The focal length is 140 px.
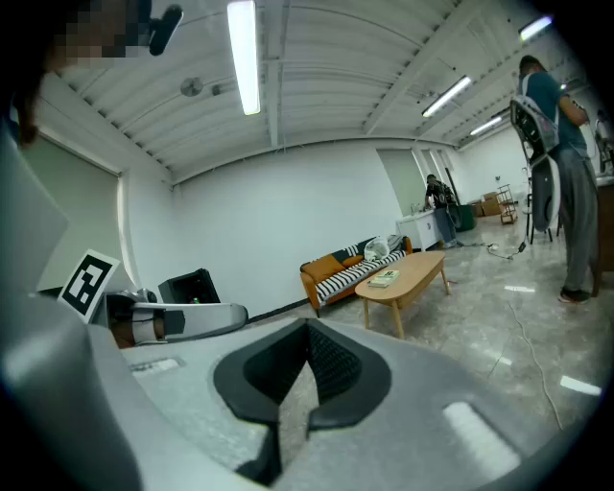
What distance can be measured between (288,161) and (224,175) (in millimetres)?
1109

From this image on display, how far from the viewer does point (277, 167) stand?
226.1cm

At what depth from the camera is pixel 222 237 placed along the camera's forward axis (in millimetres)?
2074

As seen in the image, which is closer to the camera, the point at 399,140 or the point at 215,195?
the point at 215,195

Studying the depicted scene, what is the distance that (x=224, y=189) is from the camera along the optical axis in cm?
209.0

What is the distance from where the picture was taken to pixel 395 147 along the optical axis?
287.5 centimetres

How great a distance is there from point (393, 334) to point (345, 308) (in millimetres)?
756

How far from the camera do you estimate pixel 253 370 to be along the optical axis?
5.2cm

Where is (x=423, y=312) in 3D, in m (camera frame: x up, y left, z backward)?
(-0.596, -1.064, -1.085)

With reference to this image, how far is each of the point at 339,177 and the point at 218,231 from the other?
2264 millimetres

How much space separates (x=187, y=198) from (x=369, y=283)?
2920 mm

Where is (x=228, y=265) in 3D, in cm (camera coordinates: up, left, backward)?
(-26.2, 125.9, -208.5)

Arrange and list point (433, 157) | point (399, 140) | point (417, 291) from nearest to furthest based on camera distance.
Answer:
point (417, 291) → point (399, 140) → point (433, 157)

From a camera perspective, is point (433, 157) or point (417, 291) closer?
point (417, 291)

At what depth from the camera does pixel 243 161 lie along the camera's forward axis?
7.059 feet

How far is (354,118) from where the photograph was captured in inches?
82.53

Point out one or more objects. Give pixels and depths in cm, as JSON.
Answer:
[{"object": "book", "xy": [383, 279], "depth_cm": 105.4}]

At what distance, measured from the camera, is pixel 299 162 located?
233.5 cm
